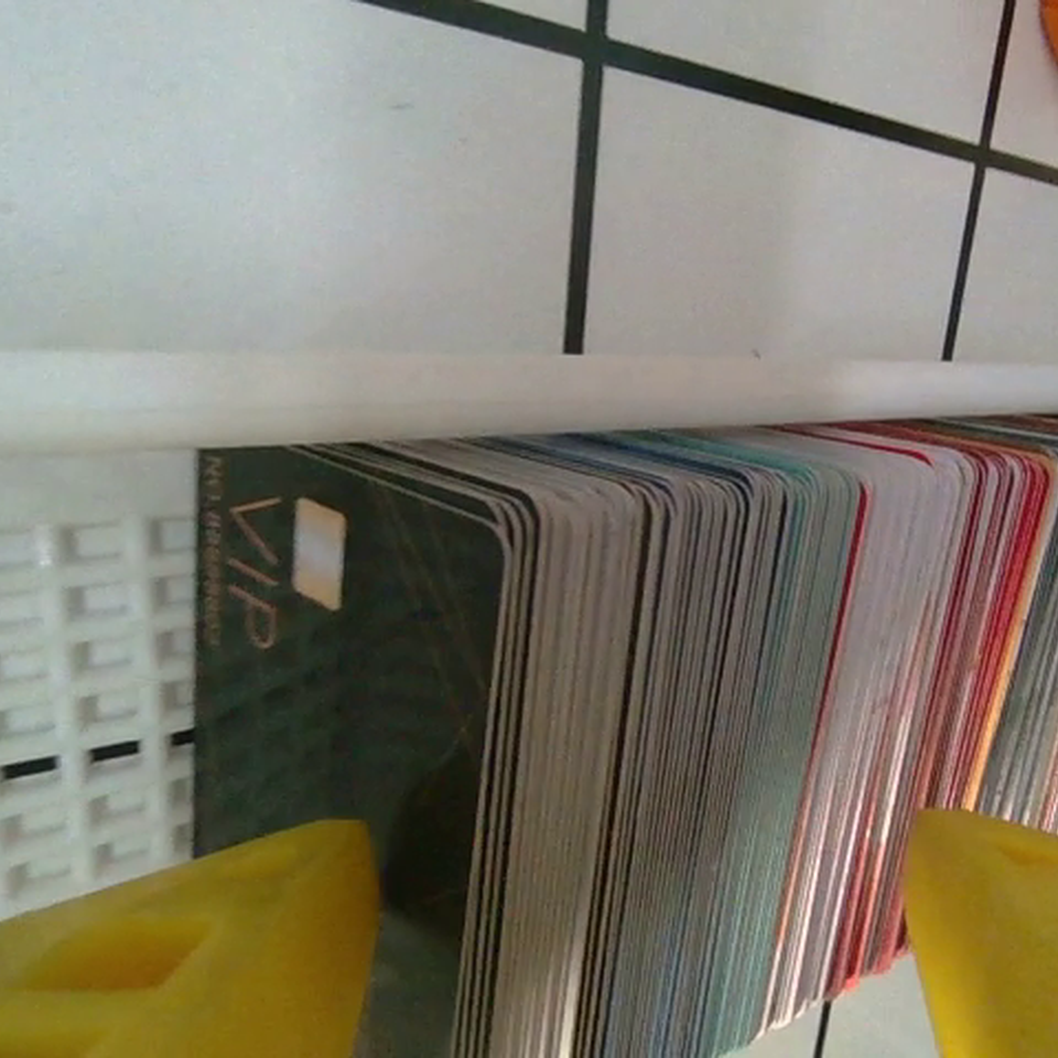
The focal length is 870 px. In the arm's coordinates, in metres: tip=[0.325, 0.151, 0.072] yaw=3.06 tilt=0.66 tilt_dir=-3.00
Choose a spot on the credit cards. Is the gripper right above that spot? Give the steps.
Credit cards: at (794, 704)
Spot straight below the gripper: (618, 845)
Gap right in the image ≈ 0.027 m
Gap up in the image ≈ 0.008 m
Image right, in the arm's axes = (cos(yaw), sin(yaw)) = (cos(3.06), sin(3.06)) = (-0.997, 0.082)
Image up, in the arm's axes = (-sin(yaw), cos(yaw)) = (-0.082, -0.997)
Move = gap right × image right + gap up × image up = 0.027 × (-0.997, 0.082) + 0.008 × (-0.082, -0.997) = (-0.028, -0.006) m
Goal = tip + move = (0.325, 0.151) + (-0.028, -0.006) = (0.297, 0.145) m
Distance to move = √((-0.028)² + (-0.006)²) = 0.029 m
Lined up (within 0.02 m)? 0.029 ≥ 0.02, so no
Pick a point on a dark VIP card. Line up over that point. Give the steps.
Dark VIP card: at (333, 662)
Spot straight below the gripper: (618, 845)
Gap right in the image ≈ -0.022 m
Gap up in the image ≈ 0.021 m
Image right, in the arm's axes = (cos(yaw), sin(yaw)) = (cos(3.06), sin(3.06)) = (-0.997, 0.082)
Image up, in the arm's axes = (-sin(yaw), cos(yaw)) = (-0.082, -0.997)
Move = gap right × image right + gap up × image up = -0.022 × (-0.997, 0.082) + 0.021 × (-0.082, -0.997) = (0.020, -0.023) m
Goal = tip + move = (0.325, 0.151) + (0.020, -0.023) = (0.345, 0.128) m
Distance to move = √(0.020² + (-0.023)²) = 0.030 m
Lined up to begin with (within 0.02 m)? 0.030 ≥ 0.02, so no
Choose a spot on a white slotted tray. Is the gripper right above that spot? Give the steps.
White slotted tray: at (47, 640)
Spot straight below the gripper: (618, 845)
Gap right in the image ≈ -0.045 m
Gap up in the image ≈ 0.016 m
Image right, in the arm's axes = (cos(yaw), sin(yaw)) = (cos(3.06), sin(3.06)) = (-0.997, 0.082)
Image up, in the arm's axes = (-sin(yaw), cos(yaw)) = (-0.082, -0.997)
Move = gap right × image right + gap up × image up = -0.045 × (-0.997, 0.082) + 0.016 × (-0.082, -0.997) = (0.044, -0.020) m
Goal = tip + move = (0.325, 0.151) + (0.044, -0.020) = (0.369, 0.131) m
Distance to move = √(0.044² + (-0.020)²) = 0.048 m
Lined up (within 0.02 m)? 0.048 ≥ 0.02, so no
